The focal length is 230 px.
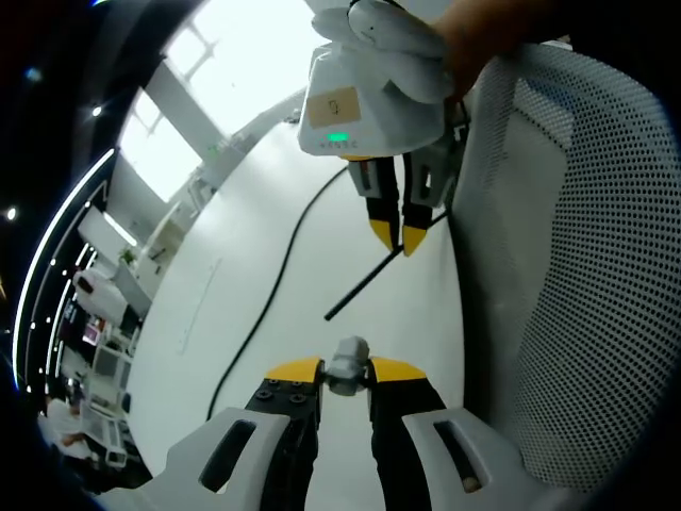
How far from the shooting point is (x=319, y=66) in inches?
2.71

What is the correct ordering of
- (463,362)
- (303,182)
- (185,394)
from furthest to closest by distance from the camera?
1. (303,182)
2. (185,394)
3. (463,362)

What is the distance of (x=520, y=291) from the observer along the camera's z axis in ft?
0.494

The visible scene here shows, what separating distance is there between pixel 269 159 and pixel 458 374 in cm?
106.7

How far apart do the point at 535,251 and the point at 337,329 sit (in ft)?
0.759

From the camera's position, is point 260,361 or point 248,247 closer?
point 260,361

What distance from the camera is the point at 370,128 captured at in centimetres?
7.6

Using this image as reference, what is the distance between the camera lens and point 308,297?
1.069 feet

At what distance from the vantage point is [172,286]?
684 mm

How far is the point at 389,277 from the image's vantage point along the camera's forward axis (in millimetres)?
280

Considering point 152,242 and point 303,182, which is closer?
point 303,182

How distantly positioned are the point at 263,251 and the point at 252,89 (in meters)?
2.283

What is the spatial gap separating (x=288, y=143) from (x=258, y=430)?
44.45 inches

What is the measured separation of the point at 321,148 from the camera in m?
0.093

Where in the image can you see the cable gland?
(348, 358)

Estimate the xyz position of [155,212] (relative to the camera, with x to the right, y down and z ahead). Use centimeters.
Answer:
(-346.0, -84.5, 300.9)

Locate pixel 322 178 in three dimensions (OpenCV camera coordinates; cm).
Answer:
(-5.3, -19.9, 53.5)

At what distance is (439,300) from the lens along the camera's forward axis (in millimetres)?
230
